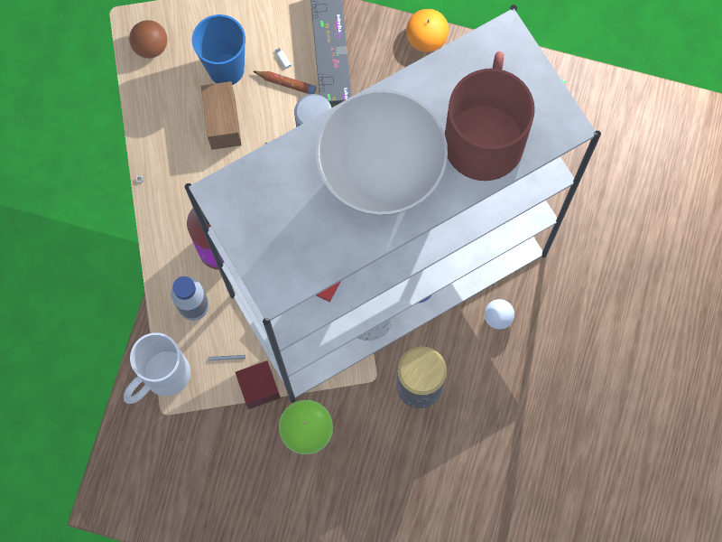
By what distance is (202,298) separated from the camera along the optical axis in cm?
196.4

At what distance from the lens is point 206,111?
6.722 ft

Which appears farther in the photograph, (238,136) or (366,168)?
(238,136)

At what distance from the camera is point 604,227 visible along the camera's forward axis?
206.0cm

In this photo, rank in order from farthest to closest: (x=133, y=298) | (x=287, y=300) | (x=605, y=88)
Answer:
(x=133, y=298)
(x=605, y=88)
(x=287, y=300)

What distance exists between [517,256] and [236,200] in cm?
61.9

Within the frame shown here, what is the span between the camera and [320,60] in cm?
208.2

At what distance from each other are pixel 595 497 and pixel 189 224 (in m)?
0.677

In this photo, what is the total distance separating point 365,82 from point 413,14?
123mm

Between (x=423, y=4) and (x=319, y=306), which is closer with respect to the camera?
(x=319, y=306)

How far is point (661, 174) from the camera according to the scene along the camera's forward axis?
208.0 cm

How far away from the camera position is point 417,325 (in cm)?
201.5

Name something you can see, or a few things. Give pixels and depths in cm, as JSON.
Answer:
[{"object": "bowl", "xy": [381, 152], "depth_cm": 155.0}]

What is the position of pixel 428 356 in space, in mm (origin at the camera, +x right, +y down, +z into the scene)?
(90, 114, 1889)

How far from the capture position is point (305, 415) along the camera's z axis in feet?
6.316

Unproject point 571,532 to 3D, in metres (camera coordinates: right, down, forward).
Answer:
(0.292, 0.362, 1.949)

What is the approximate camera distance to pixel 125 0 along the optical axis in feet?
9.775

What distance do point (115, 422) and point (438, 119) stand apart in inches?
28.33
